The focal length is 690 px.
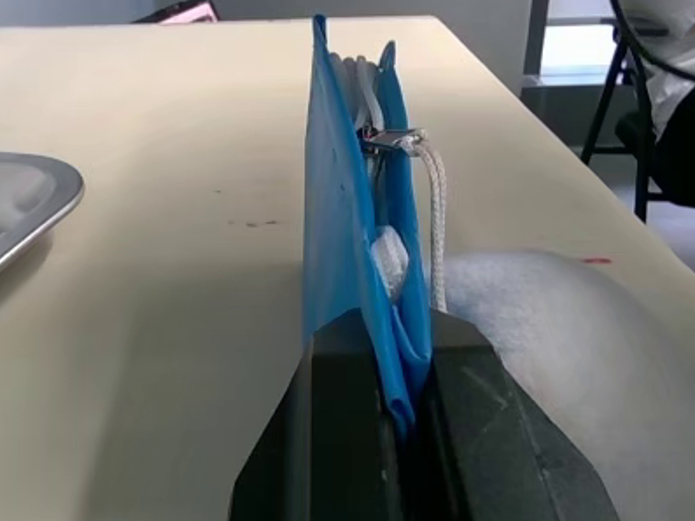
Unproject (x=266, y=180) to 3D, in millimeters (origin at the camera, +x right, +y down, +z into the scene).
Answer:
(-38, -37, 318)

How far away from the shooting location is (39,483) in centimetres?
16.0

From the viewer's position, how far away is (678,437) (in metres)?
0.176

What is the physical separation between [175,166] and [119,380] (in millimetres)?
163

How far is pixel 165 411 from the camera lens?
0.181 metres

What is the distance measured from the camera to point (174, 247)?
26.3cm

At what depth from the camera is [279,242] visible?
26.7cm

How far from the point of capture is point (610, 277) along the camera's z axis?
0.247 meters

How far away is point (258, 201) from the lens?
29.9 centimetres

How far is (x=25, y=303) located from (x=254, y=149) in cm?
15.7

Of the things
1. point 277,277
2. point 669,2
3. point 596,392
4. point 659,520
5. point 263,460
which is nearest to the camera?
point 263,460

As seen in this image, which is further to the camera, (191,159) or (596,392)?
(191,159)

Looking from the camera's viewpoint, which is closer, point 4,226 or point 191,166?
point 4,226

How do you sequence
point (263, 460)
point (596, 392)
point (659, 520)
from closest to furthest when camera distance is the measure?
point (263, 460)
point (659, 520)
point (596, 392)

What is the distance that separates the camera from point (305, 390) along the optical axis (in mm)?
69

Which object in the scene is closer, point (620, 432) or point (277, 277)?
point (620, 432)

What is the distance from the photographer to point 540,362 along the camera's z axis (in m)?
0.202

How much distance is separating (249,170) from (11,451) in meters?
0.190

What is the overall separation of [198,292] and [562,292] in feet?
0.405

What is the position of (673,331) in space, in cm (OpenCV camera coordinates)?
(10.2, 2.2, 21.8)

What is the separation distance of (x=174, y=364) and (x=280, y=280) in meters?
0.054

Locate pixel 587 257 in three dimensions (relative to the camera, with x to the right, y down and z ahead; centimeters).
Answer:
(8.9, -0.1, 26.0)
